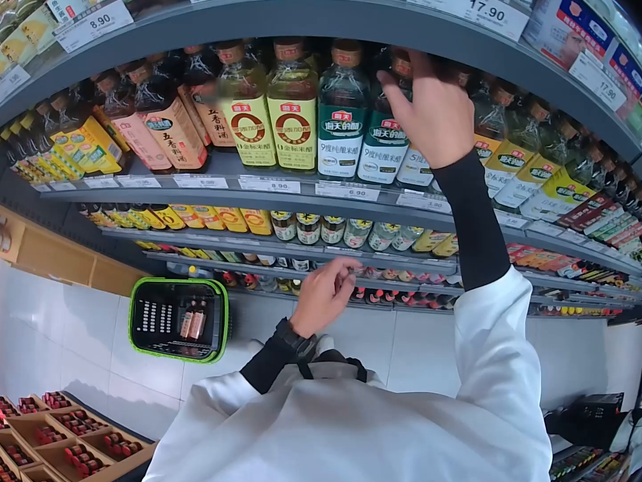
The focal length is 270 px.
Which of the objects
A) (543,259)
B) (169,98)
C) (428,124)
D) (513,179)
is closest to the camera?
(428,124)

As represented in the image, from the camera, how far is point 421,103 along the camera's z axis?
227 millimetres

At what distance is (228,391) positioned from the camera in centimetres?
36.6

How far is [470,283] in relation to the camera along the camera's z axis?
315 mm

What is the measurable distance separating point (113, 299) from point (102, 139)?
1.61 meters

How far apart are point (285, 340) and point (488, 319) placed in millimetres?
293

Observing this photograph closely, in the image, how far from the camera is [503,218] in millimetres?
433

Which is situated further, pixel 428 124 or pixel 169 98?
pixel 169 98

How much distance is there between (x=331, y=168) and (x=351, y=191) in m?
0.05

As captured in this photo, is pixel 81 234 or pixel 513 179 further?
pixel 81 234

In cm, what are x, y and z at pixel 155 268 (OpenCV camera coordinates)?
(-78.8, 12.7, 112.8)

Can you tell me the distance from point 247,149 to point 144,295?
3.733 feet

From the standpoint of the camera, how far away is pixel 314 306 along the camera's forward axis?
0.41 metres

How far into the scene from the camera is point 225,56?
0.811 feet

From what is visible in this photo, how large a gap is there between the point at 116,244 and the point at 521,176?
121.7 centimetres

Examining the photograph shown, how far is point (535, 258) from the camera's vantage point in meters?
0.66

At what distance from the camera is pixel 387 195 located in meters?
0.47

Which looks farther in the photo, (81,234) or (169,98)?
(81,234)

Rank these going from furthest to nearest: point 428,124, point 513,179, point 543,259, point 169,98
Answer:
point 543,259 → point 513,179 → point 169,98 → point 428,124

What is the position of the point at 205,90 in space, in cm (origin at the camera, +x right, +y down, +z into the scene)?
(-16.1, -22.6, 33.2)

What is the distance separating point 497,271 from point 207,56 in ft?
1.51

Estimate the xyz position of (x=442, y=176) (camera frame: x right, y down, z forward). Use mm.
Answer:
(125, -66, 252)

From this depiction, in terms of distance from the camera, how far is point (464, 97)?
225mm
